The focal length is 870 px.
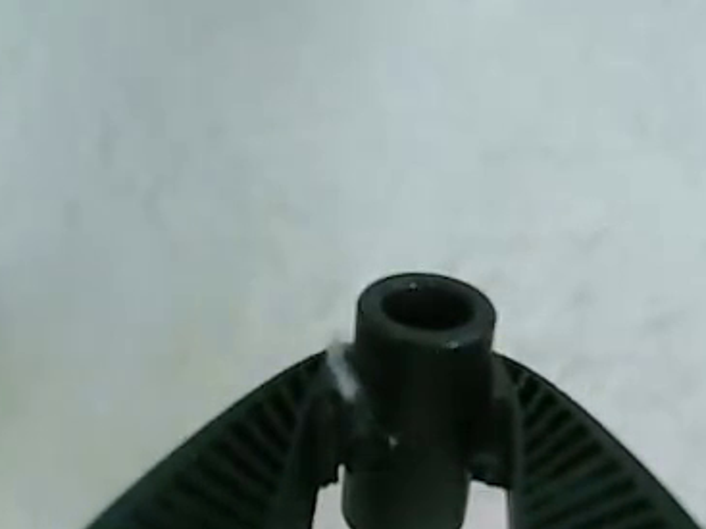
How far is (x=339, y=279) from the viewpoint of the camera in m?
0.260

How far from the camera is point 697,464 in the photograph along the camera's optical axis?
0.255 metres

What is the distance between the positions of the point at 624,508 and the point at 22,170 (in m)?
0.217

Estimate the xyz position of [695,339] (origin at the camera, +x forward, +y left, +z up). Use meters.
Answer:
(0.253, -0.102, -0.023)

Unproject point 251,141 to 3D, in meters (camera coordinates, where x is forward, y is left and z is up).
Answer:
(0.259, 0.030, 0.036)

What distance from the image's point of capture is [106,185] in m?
0.262

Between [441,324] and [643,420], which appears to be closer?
[441,324]

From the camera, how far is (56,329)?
26.6 centimetres

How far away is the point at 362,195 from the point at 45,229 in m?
0.093

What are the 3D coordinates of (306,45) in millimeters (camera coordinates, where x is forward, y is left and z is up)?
(256, 14, 65)

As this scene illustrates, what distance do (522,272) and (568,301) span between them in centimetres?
1.6

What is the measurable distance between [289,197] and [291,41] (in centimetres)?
4.6

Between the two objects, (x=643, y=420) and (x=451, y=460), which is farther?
(x=643, y=420)

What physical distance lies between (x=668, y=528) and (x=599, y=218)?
172mm

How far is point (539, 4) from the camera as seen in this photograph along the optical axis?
0.824 ft

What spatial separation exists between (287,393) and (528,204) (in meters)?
0.148

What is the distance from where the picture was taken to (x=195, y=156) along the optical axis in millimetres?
260

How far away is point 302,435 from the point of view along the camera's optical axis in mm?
115

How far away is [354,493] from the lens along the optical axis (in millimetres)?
132

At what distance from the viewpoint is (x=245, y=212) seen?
0.260 meters

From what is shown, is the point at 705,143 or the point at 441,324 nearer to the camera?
the point at 441,324
